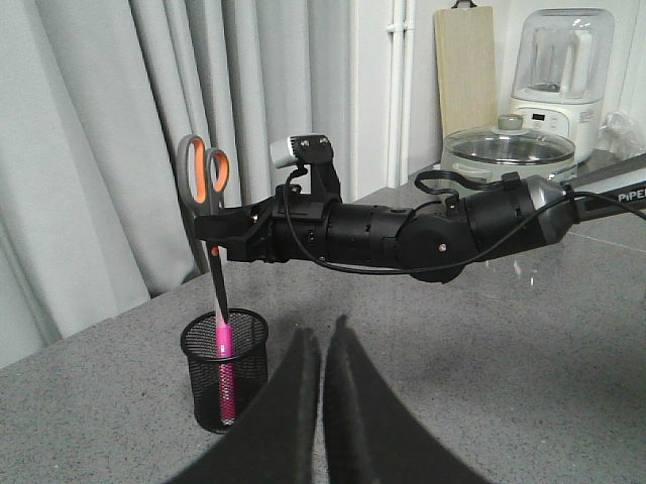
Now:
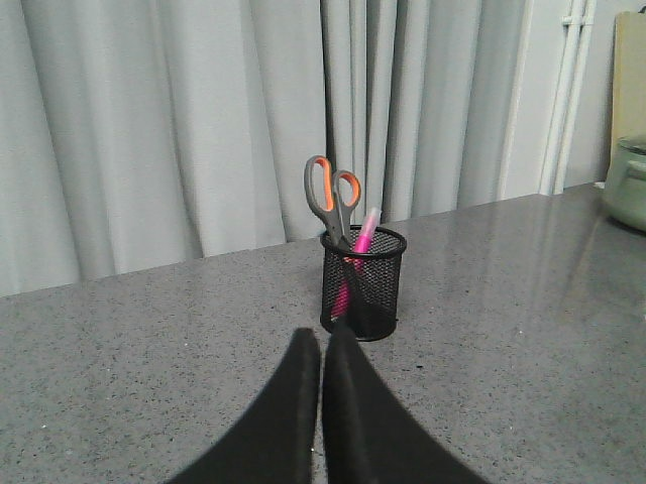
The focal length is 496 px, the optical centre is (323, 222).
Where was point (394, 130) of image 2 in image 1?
[244, 160]
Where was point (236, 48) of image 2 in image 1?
[54, 128]
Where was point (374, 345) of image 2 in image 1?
hidden
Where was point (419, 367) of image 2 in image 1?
hidden
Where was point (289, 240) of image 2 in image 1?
[153, 293]
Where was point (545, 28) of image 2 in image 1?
[372, 38]
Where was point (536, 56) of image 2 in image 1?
[367, 66]
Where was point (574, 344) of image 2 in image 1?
[418, 370]
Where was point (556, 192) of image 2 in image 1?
[402, 182]
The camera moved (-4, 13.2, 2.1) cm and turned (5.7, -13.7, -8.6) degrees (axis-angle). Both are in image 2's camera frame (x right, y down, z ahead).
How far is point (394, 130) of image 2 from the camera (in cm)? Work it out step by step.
In image 1: (244, 160)
Lens distortion: small
With the camera's turn undone = (244, 160) rotated by (-5.7, 13.7, 8.6) degrees = (369, 208)
Shift in y = 208 - 130 = 78 px
Pixels from centre = 208 - 222 = -14 px
Depth = (focal length * move down - pixels from centre * move ahead) / shift = (496 * 13.2 - (-14) * 2.1) / 78 = (6547.2 - (-29.4)) / 78 = 6576.6 / 78 = 84.3 cm
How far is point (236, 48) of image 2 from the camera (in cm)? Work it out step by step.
In image 1: (54, 128)
Lens distortion: small
With the camera's turn undone = (54, 128) rotated by (-5.7, 13.7, 8.6) degrees = (206, 158)
Shift in y = 158 - 48 = 110 px
Pixels from centre = 158 - 222 = -64 px
Depth = (focal length * move down - pixels from centre * move ahead) / shift = (496 * 13.2 - (-64) * 2.1) / 110 = (6547.2 - (-134.4)) / 110 = 6681.6 / 110 = 60.7 cm
